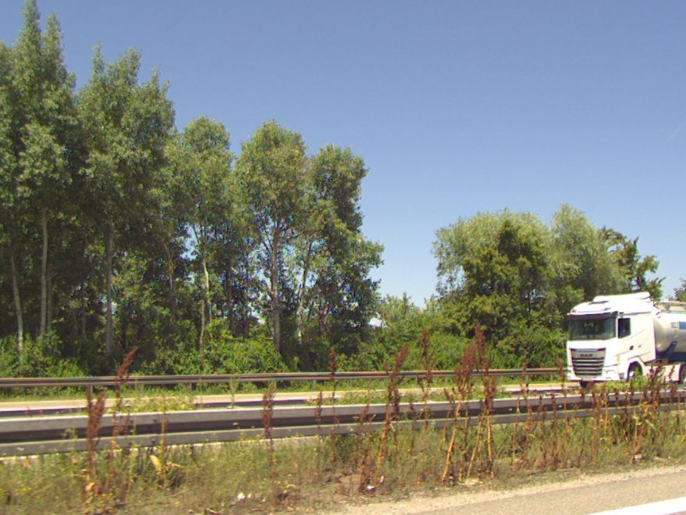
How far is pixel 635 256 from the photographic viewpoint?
51800 millimetres

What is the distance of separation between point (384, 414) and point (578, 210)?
41.8m

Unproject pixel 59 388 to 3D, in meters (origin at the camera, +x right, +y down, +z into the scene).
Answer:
(-10.93, 4.80, 26.47)

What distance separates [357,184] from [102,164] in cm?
1702

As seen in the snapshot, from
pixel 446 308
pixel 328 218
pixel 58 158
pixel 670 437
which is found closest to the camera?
pixel 670 437

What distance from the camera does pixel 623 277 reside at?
52824 millimetres

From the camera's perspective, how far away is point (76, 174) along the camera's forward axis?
27.5 metres

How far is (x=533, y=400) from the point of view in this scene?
8325mm

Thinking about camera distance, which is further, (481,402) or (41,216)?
(41,216)

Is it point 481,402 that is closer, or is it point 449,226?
point 481,402

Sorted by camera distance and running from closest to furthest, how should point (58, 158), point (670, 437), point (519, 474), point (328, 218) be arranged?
point (519, 474), point (670, 437), point (58, 158), point (328, 218)

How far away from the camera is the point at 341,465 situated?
24.0ft

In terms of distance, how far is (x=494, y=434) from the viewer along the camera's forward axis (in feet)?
27.2

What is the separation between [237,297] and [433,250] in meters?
13.0

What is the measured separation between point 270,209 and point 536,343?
65.1ft

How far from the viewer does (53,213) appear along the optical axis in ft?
106

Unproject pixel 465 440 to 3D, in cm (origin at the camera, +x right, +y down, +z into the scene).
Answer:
(140, 203, 834)

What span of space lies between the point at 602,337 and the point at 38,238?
81.2 ft

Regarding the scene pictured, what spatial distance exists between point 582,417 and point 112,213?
2293 cm

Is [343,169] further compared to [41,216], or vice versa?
[343,169]

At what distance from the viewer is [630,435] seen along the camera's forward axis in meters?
10.5

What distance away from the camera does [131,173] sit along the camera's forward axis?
28.9 metres

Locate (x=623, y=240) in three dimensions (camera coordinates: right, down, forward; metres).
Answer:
(19.09, -0.97, 52.02)
